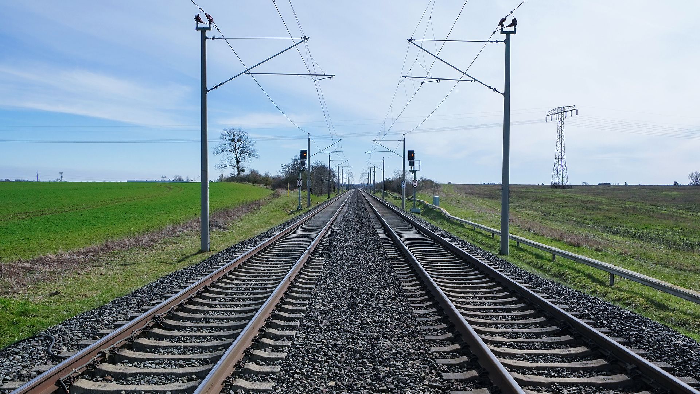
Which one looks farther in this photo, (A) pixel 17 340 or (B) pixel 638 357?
(A) pixel 17 340

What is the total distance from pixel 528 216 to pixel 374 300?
102 feet

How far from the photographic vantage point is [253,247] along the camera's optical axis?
13.0 m

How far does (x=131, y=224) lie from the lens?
21.9m

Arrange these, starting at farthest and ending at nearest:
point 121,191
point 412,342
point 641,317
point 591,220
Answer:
1. point 121,191
2. point 591,220
3. point 641,317
4. point 412,342

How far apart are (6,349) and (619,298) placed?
33.8 ft

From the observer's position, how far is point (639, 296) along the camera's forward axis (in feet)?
26.6

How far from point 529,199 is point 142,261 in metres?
66.0

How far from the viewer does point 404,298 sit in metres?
7.39

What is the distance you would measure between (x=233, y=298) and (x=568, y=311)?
19.2 ft

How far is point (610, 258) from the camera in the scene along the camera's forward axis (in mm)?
12680

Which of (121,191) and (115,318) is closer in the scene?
(115,318)

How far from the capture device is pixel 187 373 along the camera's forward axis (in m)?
4.23

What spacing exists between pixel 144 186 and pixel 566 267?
75814mm

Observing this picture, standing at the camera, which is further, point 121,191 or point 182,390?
point 121,191

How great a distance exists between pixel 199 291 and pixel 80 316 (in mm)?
1805

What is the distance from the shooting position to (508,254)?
13375mm

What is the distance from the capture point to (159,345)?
498 centimetres

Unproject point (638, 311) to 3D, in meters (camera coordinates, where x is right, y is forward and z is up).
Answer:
(5.31, 7.34, -2.10)

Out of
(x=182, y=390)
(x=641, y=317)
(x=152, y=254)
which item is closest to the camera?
(x=182, y=390)

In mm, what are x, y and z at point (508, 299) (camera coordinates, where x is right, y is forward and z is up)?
(2920, 7363, -1889)

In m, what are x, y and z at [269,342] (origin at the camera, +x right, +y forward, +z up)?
(-1.03, 5.09, -1.86)

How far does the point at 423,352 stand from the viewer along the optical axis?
495cm
